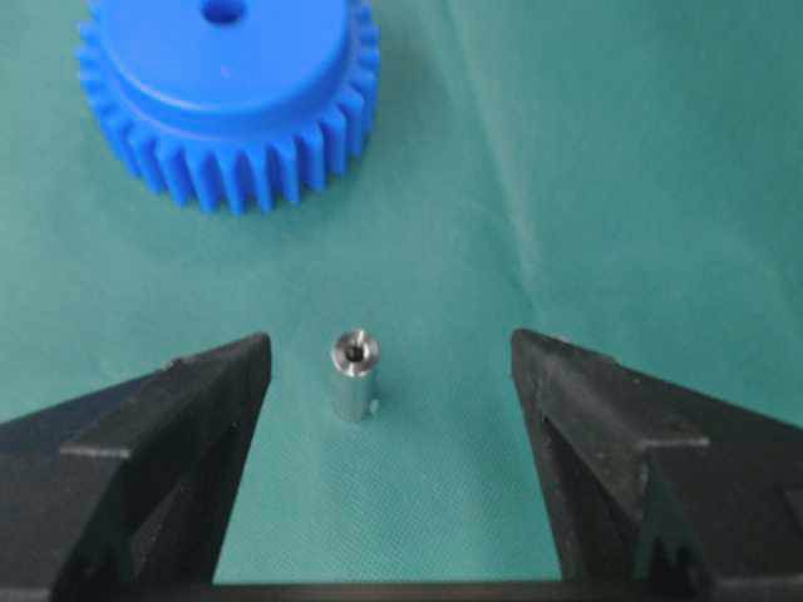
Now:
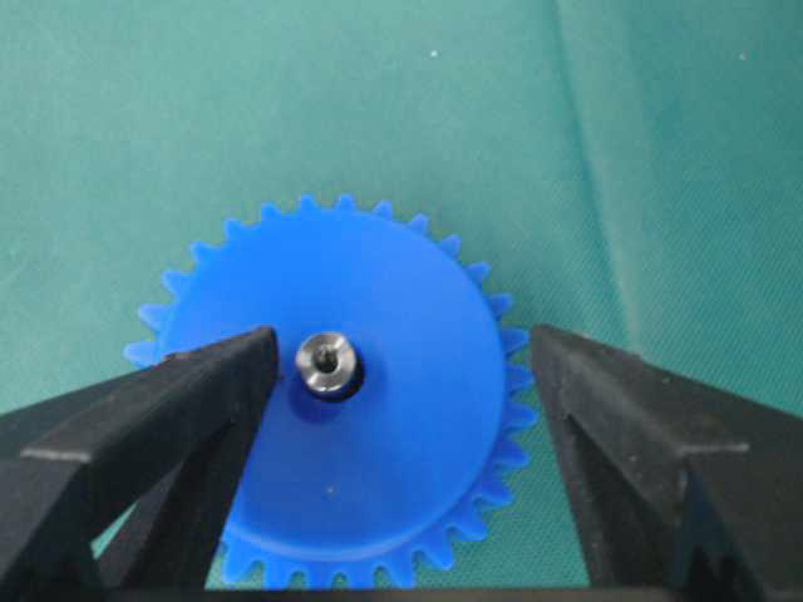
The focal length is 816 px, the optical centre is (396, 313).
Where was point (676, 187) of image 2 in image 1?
out of view
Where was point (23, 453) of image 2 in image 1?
on the gripper
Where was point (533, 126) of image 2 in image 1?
out of view
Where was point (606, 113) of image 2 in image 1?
out of view
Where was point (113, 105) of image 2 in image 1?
out of view
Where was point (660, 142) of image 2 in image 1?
out of view
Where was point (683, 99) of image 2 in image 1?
out of view
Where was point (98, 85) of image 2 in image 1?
out of view
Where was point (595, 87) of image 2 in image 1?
out of view
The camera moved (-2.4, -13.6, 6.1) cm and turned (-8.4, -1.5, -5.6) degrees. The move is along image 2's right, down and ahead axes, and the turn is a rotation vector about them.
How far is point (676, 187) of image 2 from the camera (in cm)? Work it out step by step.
In image 1: out of view, so can't triangulate
Depth by eye ≈ 20.7 cm
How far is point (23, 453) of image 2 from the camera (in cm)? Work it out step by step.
In image 1: it moves with the camera, so can't triangulate
Depth by eye ≈ 9.0 cm
